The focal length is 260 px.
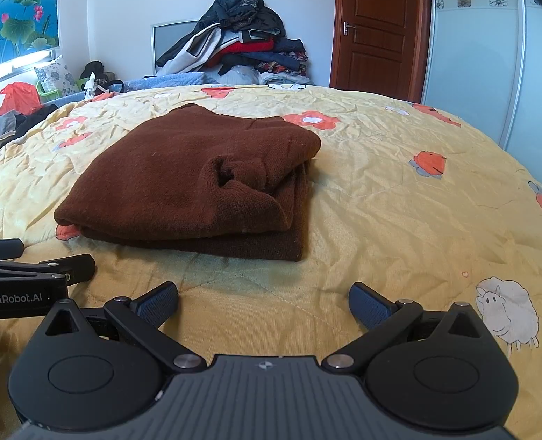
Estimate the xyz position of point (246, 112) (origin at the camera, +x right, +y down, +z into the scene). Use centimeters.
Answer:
(-4.4, -19.8, 44.7)

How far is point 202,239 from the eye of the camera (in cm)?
16.1

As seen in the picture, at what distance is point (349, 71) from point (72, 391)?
2.660 meters

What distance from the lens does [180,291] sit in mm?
147

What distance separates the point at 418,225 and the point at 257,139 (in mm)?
156

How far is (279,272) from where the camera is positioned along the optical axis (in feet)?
0.525

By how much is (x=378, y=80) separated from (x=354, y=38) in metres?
0.477

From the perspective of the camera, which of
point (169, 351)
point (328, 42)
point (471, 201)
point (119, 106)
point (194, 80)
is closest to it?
point (169, 351)

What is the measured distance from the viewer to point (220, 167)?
0.540 feet

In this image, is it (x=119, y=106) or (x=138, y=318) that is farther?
(x=119, y=106)

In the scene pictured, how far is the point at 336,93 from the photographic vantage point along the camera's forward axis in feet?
2.029

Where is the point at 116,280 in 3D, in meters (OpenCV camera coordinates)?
(-0.104, 0.041, 0.150)

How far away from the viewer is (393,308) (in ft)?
0.300

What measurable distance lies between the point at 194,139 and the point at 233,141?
37 mm

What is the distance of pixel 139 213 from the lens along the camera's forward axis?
155mm

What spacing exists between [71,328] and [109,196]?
5.03 inches

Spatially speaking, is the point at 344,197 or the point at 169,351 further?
the point at 344,197

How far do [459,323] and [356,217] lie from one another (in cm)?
14.0

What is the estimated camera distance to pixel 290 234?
163mm

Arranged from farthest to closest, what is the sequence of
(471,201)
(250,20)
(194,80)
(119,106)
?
1. (250,20)
2. (194,80)
3. (119,106)
4. (471,201)

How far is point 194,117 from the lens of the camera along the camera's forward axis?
0.312m

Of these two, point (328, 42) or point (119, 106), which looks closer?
point (119, 106)

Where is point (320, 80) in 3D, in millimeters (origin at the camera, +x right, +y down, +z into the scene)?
(476, -1329, 2199)
